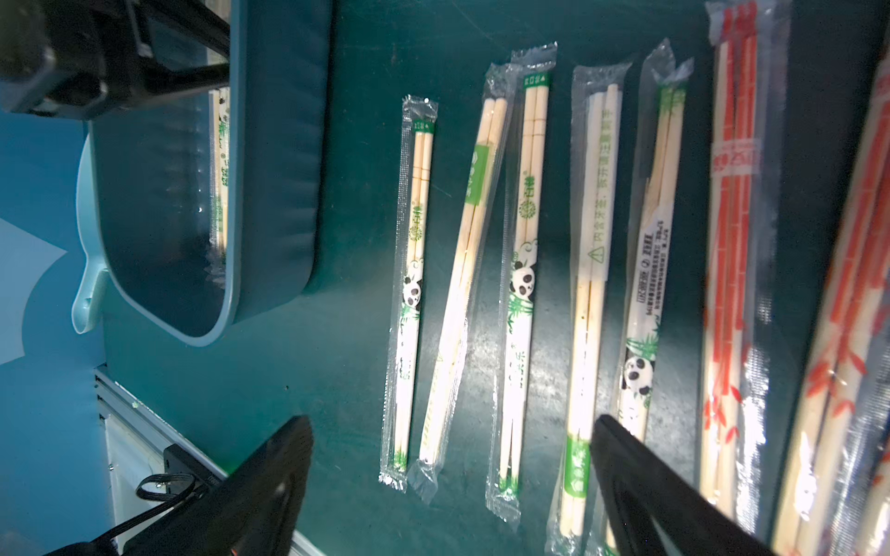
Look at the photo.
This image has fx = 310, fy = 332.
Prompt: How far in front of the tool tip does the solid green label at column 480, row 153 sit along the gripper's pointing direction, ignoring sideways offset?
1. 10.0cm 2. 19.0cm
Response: 1. 10.0cm

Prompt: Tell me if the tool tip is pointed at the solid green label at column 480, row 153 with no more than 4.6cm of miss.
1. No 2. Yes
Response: 1. No

